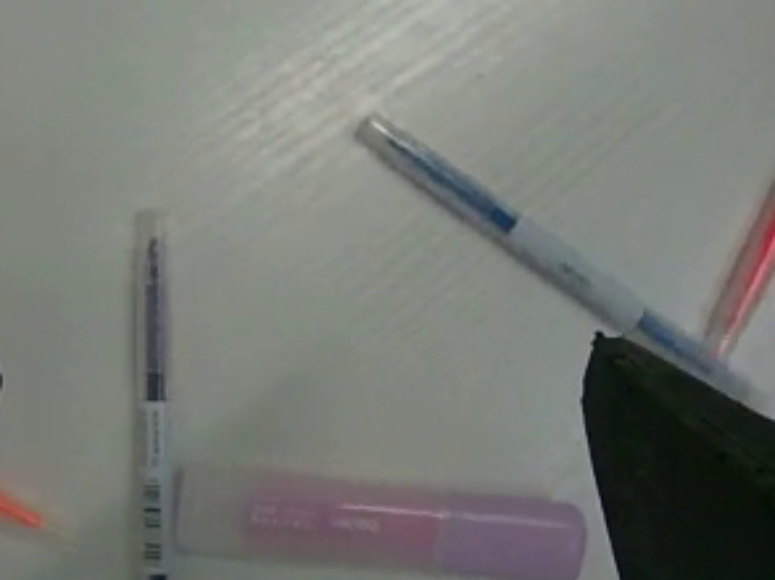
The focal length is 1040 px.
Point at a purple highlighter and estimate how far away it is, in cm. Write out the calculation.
Pixel: (230, 510)
Edge pixels: (178, 507), (585, 542)
Span in pixels = sqrt((585 - 178)^2 + (542 - 507)^2) = 409 px
Physical span: about 12.3 cm
Depth = focal length * physical span / span in pixels = 1040 * 12.3 / 409 = 31.3 cm
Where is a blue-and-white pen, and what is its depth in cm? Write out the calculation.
Pixel: (401, 151)
Edge pixels: (362, 122), (743, 397)
Span in pixels = sqrt((743 - 362)^2 + (397 - 122)^2) = 470 px
Physical span: about 14.6 cm
Depth = focal length * physical span / span in pixels = 1040 * 14.6 / 470 = 32.3 cm
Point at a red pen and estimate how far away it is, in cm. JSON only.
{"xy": [757, 257], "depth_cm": 32.2}
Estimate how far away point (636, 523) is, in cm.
12.5
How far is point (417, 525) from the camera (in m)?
0.304
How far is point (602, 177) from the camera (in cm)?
31.5
